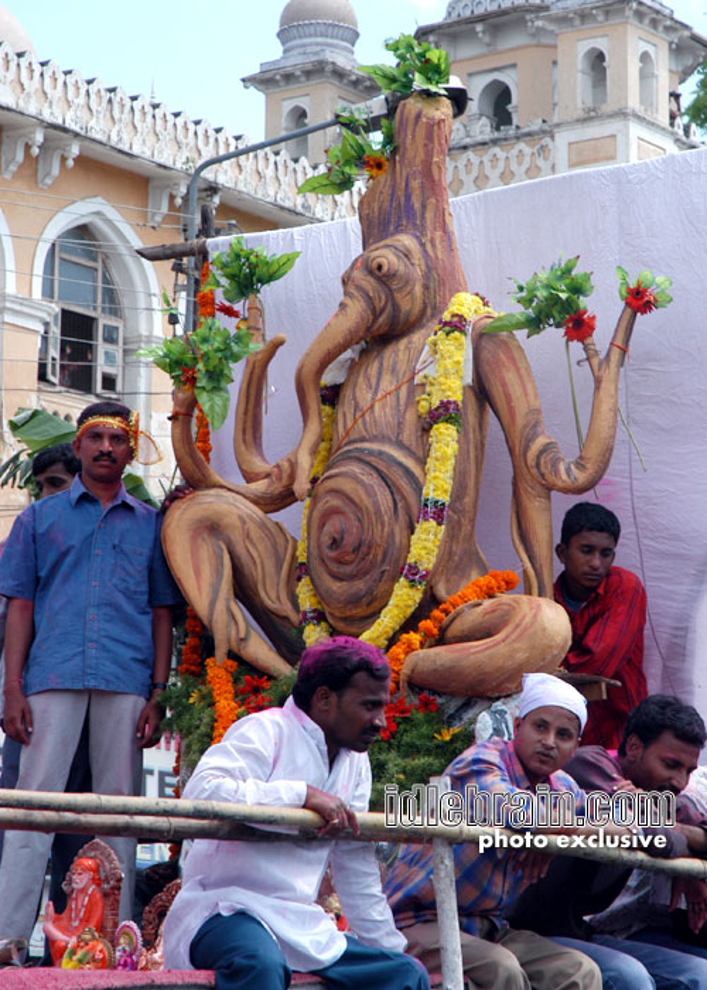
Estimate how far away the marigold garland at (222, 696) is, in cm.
1060.1
